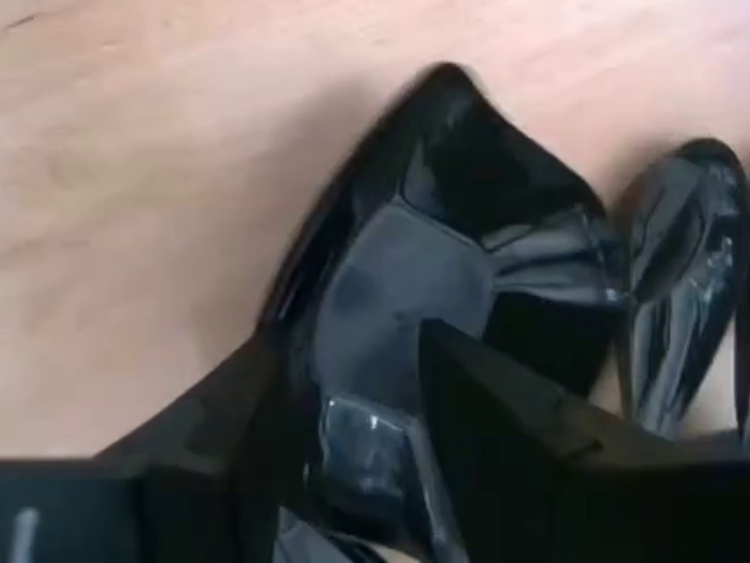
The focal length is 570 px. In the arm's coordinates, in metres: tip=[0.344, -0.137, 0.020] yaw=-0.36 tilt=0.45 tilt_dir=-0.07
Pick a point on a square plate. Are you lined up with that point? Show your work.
Square plate: at (444, 262)
Going straight down, the gripper lands at: (359, 350)
Offset right in the picture ~ 0.013 m
Offset up in the picture ~ 0.018 m
Picture right, in the arm's axes = (cos(yaw), sin(yaw)) = (cos(-0.36), sin(-0.36)) = (0.936, -0.352)
Picture up, in the arm's axes = (-sin(yaw), cos(yaw)) = (0.352, 0.936)
Move = offset right * picture right + offset up * picture up = 0.013 * (0.936, -0.352) + 0.018 * (0.352, 0.936) = (0.019, 0.012) m
Goal = tip + move = (0.344, -0.137) + (0.019, 0.012) = (0.363, -0.125) m
Distance to move = sqrt(0.019**2 + 0.012**2) = 0.022 m
Lined up (within 0.02 m)? 0.022 >= 0.02, so no
